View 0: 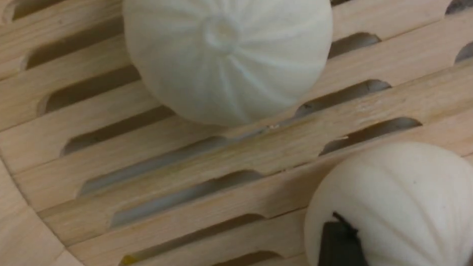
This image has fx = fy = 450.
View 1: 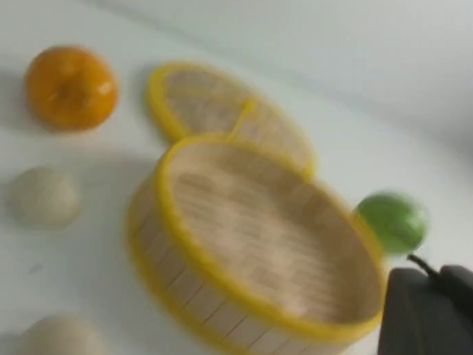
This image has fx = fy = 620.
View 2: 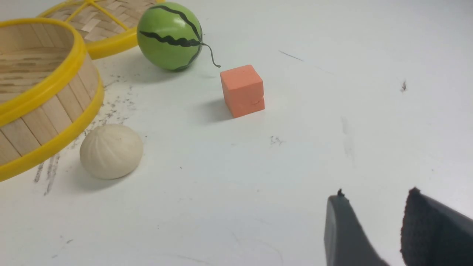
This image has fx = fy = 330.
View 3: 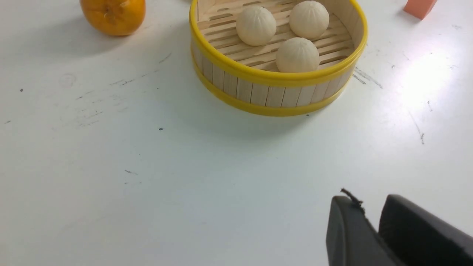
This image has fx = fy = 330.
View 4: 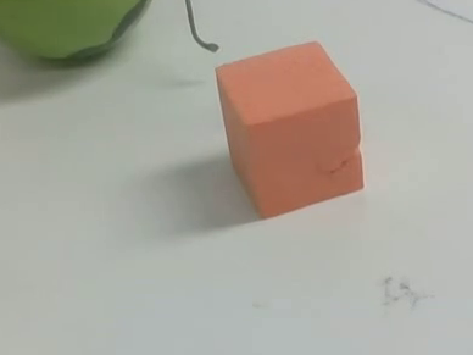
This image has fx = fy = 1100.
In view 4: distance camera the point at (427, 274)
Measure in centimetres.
approximately 31.4 cm
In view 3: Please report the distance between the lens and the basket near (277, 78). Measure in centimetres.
approximately 35.8 cm
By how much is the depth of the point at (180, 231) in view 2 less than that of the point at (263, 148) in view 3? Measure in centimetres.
13.0 cm
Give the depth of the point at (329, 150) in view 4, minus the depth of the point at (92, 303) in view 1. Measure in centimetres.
-8.9 cm
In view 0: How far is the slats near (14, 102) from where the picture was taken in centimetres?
approximately 14.0 cm
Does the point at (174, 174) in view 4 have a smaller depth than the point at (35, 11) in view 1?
yes
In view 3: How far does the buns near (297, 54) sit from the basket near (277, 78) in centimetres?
approximately 4.6 cm
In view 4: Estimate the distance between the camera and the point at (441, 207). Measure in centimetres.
approximately 33.7 cm
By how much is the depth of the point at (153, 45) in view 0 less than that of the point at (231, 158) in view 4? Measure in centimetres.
26.2 cm
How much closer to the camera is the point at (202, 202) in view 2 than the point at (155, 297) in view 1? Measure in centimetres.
18.4 cm
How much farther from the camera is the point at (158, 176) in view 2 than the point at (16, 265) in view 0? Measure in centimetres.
16.9 cm
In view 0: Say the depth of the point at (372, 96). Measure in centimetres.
approximately 13.8 cm
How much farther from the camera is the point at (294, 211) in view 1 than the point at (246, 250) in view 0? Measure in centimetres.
44.2 cm
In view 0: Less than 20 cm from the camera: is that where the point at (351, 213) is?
yes
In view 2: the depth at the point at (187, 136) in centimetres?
approximately 33.0 cm
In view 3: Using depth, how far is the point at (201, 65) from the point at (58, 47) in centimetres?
approximately 20.3 cm
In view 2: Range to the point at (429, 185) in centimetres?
approximately 26.1 cm
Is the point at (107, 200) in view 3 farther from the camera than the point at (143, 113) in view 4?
no
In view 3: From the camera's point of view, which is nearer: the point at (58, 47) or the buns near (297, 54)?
the buns near (297, 54)
